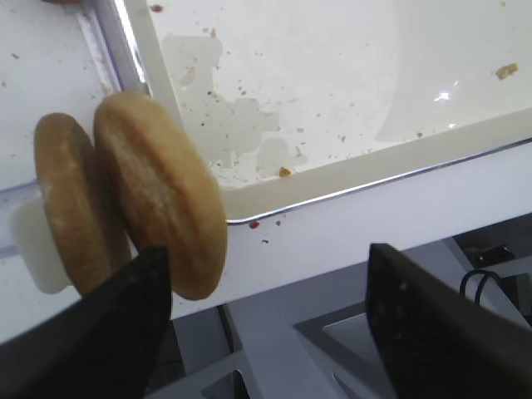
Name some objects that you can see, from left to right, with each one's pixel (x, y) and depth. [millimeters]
1. white tray: [52, 59], 194 mm
2. brown bread slice: [90, 238], 131 mm
3. brown bread slice: [167, 196], 140 mm
4. white tray: [289, 105], 219 mm

